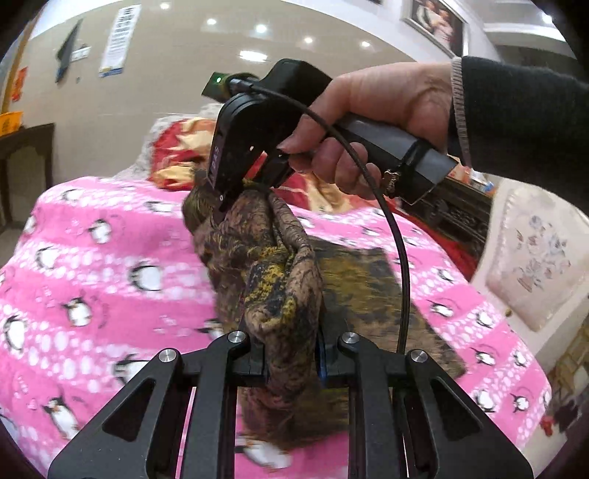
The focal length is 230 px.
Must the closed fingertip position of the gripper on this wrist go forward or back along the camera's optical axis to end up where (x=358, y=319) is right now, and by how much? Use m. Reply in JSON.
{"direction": "forward", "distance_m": 0.151}

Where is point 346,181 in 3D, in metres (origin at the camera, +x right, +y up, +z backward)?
(0.034, 0.037, -0.136)

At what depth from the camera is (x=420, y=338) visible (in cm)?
26.2

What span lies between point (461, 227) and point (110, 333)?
132.6 centimetres

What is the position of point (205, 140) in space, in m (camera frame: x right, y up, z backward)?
(-0.268, 0.313, -0.619)

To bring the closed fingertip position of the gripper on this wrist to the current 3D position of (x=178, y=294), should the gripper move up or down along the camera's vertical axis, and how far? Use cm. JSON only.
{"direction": "down", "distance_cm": 3.0}

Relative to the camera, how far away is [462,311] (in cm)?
33.4

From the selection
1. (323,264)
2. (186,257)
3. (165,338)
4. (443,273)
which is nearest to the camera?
(165,338)

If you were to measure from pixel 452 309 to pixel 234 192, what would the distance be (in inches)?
16.85

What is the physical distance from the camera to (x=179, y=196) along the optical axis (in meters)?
0.390

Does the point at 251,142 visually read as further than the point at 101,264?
No

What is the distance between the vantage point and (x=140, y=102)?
2.855 ft

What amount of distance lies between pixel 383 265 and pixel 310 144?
307 millimetres

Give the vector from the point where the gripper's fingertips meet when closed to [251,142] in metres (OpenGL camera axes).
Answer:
(-0.026, 0.100, -0.006)

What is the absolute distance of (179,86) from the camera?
90.1cm

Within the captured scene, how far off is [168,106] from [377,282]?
1.281m

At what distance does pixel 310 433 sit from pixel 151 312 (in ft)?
0.689

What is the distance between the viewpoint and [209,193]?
0.176 meters

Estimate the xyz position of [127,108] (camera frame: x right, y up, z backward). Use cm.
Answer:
(-92.0, 74.7, -85.9)

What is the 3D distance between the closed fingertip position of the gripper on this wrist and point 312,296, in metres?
0.045

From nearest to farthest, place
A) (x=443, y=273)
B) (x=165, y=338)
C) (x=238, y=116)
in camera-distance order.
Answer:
(x=238, y=116), (x=165, y=338), (x=443, y=273)

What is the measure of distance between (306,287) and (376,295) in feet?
0.905

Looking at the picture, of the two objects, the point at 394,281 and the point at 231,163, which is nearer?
the point at 231,163

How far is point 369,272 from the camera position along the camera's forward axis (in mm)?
358

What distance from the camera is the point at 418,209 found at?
1.221 m

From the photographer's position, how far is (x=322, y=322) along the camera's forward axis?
0.091 meters

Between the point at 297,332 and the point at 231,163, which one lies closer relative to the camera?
the point at 297,332
